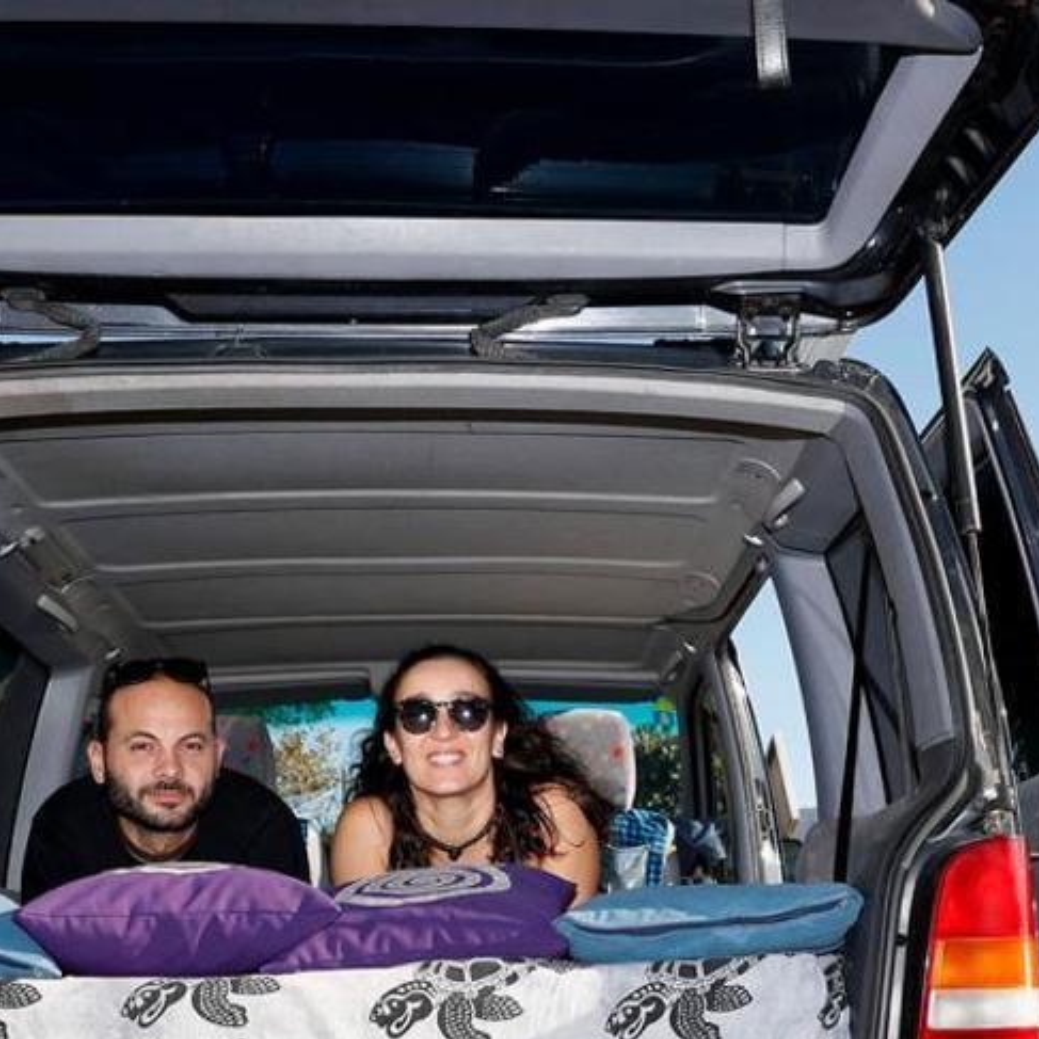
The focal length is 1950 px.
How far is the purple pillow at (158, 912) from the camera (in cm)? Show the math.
Edge pixels: (14, 918), (336, 918)
Real size ~ 39.9 cm
Apparent size = 336 - 14 = 322 px
Distance = focal length * real size / apparent size = 1950 * 39.9 / 322 = 241.6 cm
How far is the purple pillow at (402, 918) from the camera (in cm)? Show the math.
Edge pixels: (263, 967), (567, 951)
Real size ~ 38.7 cm
Apparent size = sqrt((567 - 263)**2 + (967 - 951)**2) = 304 px
Distance = focal length * real size / apparent size = 1950 * 38.7 / 304 = 248.2 cm
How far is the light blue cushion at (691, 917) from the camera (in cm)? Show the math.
Edge pixels: (556, 929), (861, 913)
Real size ~ 39.3 cm
Apparent size = sqrt((861 - 556)**2 + (929 - 913)**2) = 305 px
Distance = focal length * real size / apparent size = 1950 * 39.3 / 305 = 251.3 cm
